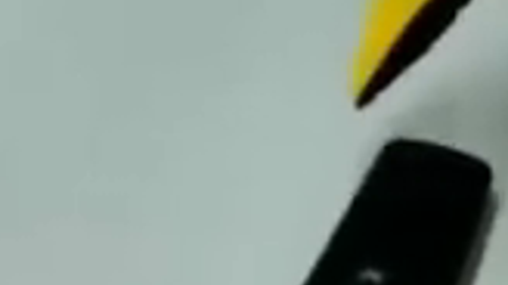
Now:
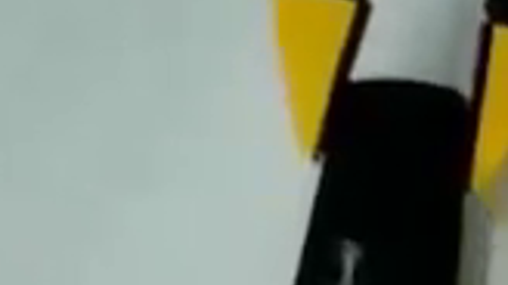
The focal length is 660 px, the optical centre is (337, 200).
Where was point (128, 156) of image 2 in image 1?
[256, 158]
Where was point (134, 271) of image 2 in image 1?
[250, 261]
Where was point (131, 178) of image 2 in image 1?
[257, 178]
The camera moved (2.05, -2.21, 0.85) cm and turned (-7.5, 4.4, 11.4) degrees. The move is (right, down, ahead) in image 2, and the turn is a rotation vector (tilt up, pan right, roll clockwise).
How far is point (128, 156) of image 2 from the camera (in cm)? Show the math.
Same point in image 1: (256, 158)
Lens distortion: too large to triangulate
Depth by eye ~ 22.0 cm
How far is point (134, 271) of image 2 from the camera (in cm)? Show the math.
Same point in image 1: (250, 261)
Lens distortion: too large to triangulate
Depth by eye ~ 19.1 cm
